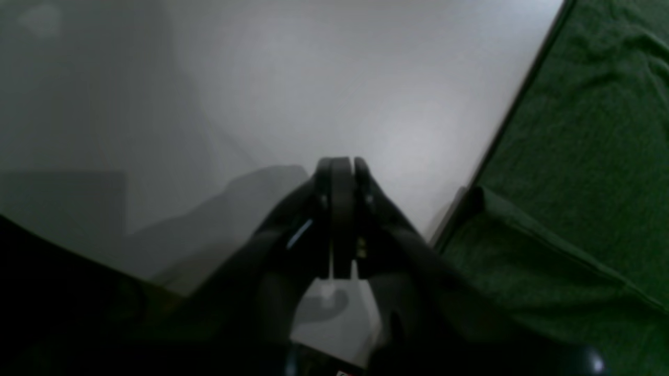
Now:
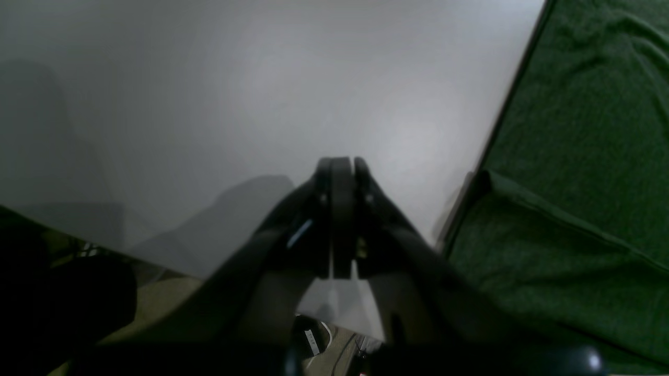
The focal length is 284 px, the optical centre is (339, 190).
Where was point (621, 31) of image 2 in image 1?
[638, 48]
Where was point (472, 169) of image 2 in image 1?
[466, 184]
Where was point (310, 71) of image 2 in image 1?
[295, 60]
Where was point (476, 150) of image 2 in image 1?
[471, 164]
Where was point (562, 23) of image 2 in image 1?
[577, 32]
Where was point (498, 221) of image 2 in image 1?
[488, 242]
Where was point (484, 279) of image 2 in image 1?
hidden
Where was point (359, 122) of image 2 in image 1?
[345, 122]
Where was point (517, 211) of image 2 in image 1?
[509, 234]
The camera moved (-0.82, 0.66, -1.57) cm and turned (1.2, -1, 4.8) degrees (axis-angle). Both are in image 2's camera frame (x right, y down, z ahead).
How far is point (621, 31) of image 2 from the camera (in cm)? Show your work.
Same point in image 1: (638, 48)
Lens distortion: too large to triangulate
Depth ≈ 18.8 cm
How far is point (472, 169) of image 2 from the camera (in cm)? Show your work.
Same point in image 1: (466, 184)
Lens distortion: small
With the camera's turn undone = (466, 184) rotated by (-1.2, 1, -4.8) degrees = (471, 179)
Parallax in y = 179 - 169 = 10 px
Pixels from centre = 179 - 190 = -11 px
Depth = (focal length · move down - pixels from centre · move ahead) / parallax = (284 · 0.66 - (-11) · (-1.57)) / 10 = (187.44 - 17.27) / 10 = 170.17 / 10 = 17.0 cm
